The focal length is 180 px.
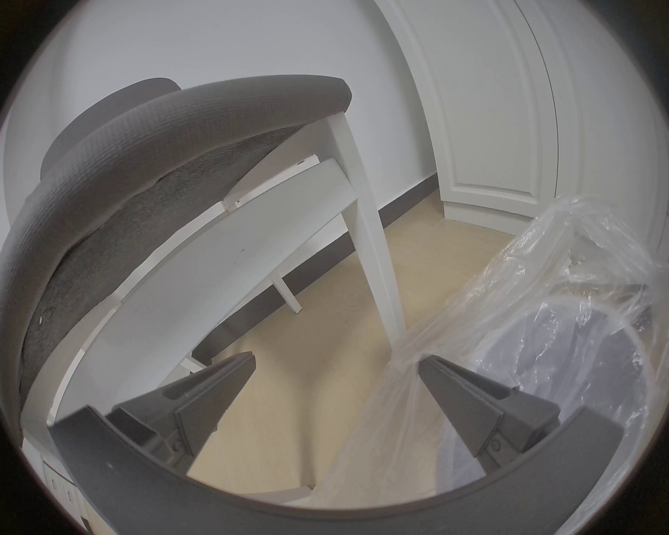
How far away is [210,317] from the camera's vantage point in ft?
0.25

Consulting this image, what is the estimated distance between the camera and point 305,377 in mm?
395

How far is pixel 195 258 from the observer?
0.230 ft

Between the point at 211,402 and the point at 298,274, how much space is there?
0.59 metres

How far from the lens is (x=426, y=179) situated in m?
0.84

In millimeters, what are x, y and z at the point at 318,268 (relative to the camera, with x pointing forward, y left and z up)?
(673, 59, -3)

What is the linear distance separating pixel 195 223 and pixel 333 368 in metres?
0.51

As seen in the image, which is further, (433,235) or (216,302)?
(433,235)

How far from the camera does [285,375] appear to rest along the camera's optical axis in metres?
0.42

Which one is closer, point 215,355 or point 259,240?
point 259,240

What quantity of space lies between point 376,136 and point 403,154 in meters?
0.18

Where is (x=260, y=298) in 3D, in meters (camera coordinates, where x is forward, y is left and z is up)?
(0.588, 0.252, -0.106)

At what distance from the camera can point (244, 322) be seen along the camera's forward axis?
0.58 metres

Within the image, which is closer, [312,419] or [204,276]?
[204,276]

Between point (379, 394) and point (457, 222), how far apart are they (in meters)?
0.67

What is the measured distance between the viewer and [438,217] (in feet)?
2.30

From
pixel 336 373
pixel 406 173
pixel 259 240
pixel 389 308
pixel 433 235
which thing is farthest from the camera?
pixel 406 173

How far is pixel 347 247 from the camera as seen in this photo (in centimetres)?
71.5

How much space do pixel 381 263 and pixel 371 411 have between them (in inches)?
11.93

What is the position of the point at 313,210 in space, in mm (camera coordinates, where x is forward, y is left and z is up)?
(116, 14, 38)

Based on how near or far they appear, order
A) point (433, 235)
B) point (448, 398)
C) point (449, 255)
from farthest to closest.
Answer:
1. point (433, 235)
2. point (449, 255)
3. point (448, 398)

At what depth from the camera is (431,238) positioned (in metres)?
0.61

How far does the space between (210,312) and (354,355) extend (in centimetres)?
38.9
